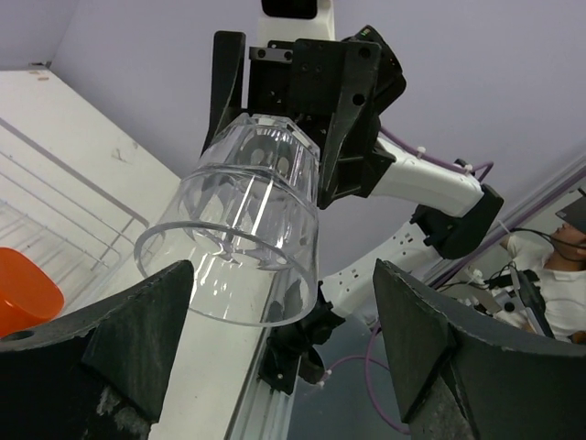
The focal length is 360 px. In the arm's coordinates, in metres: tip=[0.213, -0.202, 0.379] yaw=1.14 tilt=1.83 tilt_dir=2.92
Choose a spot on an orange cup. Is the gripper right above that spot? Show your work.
Orange cup: pixel (31, 300)
Spot straight below the gripper: (279, 281)
Error right in the picture ~ -0.103 m
Error up in the picture ~ 0.126 m (as if seen from straight overhead; perspective puts the point's pixel below the landing spot)
Picture right, in the arm's axes = (cos(yaw), sin(yaw)) = (cos(1.14), sin(1.14)) = (0.418, 0.909)
Picture up, in the arm's axes = (-sin(yaw), cos(yaw)) = (-0.909, 0.418)
Move = error right * picture right + error up * picture up = -0.103 * (0.418, 0.909) + 0.126 * (-0.909, 0.418) = (-0.158, -0.041) m
New position = tip + move = (0.213, -0.202) + (-0.158, -0.041) = (0.055, -0.243) m
Distance to move = sqrt((-0.158)**2 + (-0.041)**2) = 0.163 m
Lined up (within 0.02 m)? 0.163 >= 0.02, so no
